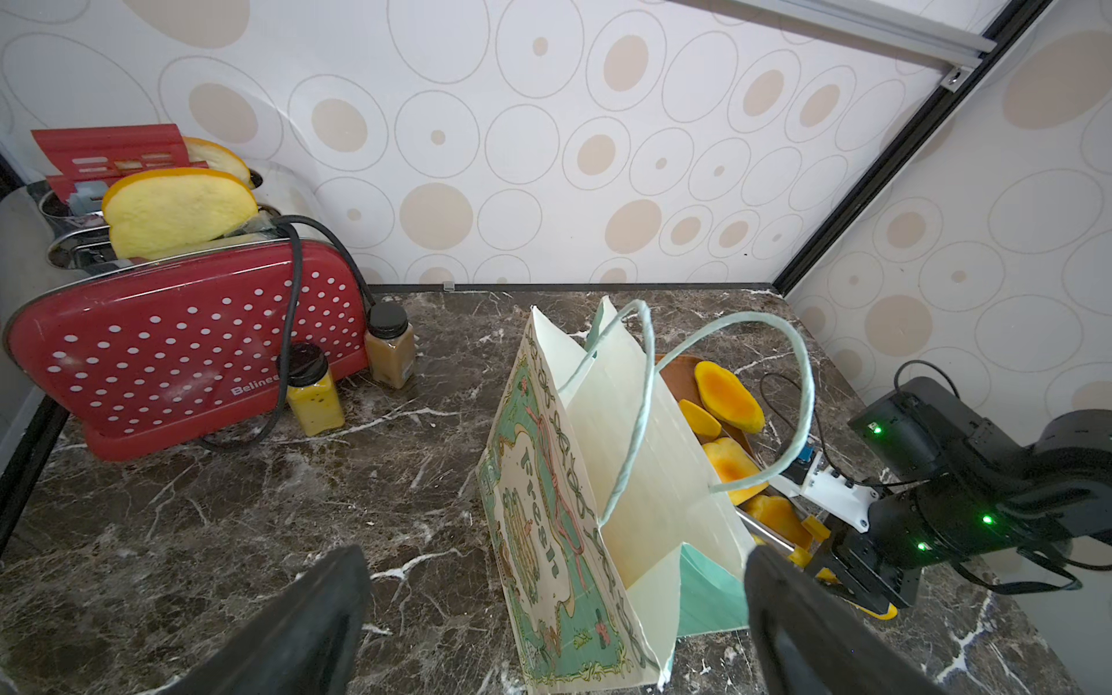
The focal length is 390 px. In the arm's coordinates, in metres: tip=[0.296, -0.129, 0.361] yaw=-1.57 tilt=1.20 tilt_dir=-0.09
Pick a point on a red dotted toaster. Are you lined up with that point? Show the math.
Red dotted toaster: pixel (148, 343)
Going straight down, the gripper lands at: (458, 670)
Error right in the picture ~ -0.290 m
Error up in the picture ~ 0.187 m
Picture right, in the arm's axes = (cos(yaw), sin(yaw)) = (cos(-1.57), sin(-1.57)) = (0.001, -1.000)
Picture up, in the arm's axes = (-sin(yaw), cos(yaw)) = (1.000, 0.001)
Move = error right * picture right + error up * picture up = -0.290 * (0.001, -1.000) + 0.187 * (1.000, 0.001) = (0.187, 0.290) m
New position = tip + move = (0.296, -0.129) + (0.187, 0.290) = (0.483, 0.161) m
Length of the move = sqrt(0.187**2 + 0.290**2) = 0.345 m
Lined up (within 0.02 m)? 0.345 >= 0.02, so no
